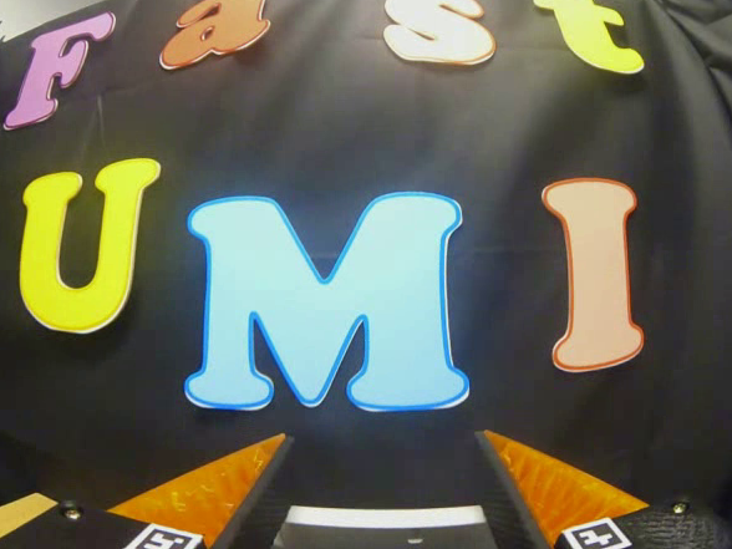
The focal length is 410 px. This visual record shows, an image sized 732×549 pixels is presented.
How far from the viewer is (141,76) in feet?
1.842

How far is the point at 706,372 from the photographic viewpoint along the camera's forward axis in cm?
44.7

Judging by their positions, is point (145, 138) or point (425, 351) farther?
point (145, 138)

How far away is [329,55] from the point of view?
55.5 centimetres

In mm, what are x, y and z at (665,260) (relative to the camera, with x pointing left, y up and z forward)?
(-456, 22, 482)

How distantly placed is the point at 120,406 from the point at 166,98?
22.17 inches

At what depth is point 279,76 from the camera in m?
0.551

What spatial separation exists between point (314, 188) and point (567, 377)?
446 mm

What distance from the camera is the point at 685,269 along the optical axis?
0.475m

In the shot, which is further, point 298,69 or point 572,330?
point 298,69

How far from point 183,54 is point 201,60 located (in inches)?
2.06

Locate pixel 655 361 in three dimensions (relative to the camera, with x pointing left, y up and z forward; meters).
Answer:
(-0.430, -0.151, 0.466)

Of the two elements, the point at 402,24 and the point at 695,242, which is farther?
the point at 402,24

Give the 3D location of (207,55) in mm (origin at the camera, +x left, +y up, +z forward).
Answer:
(291, 441, 568)

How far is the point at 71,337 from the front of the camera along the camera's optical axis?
1.606 feet

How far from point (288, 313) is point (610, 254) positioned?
0.449m

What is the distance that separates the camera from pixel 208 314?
48.7 centimetres

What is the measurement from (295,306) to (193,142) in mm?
330

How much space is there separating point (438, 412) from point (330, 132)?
451 mm

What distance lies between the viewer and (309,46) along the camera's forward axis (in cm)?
56.0

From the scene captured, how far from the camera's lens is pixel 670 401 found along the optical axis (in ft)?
1.490
